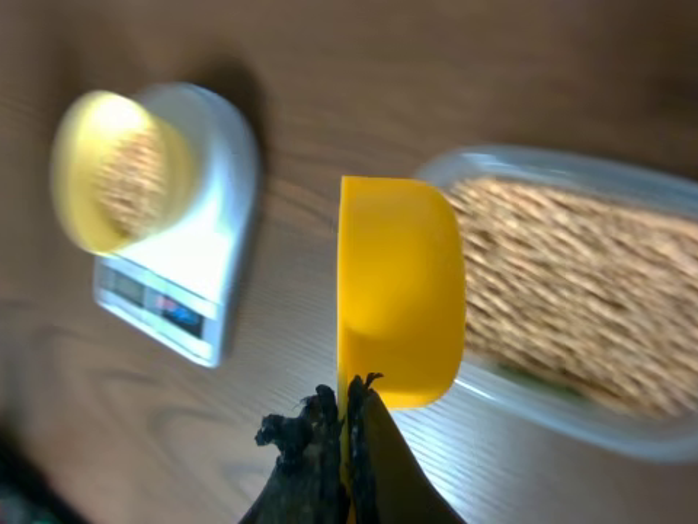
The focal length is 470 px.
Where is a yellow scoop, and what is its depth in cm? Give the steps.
Location: (402, 275)
Edges: (401, 179), (401, 406)
Size in the image = 406 − 179 = 227 px
Actual size ≈ 5.9 cm
Distance from the camera = focal length × actual size / size in the image = 470 × 5.9 / 227 = 12.2 cm
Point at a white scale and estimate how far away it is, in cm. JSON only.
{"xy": [166, 283], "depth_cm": 40.9}
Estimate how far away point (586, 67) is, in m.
0.265
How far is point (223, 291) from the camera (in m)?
0.378
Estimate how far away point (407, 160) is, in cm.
32.0
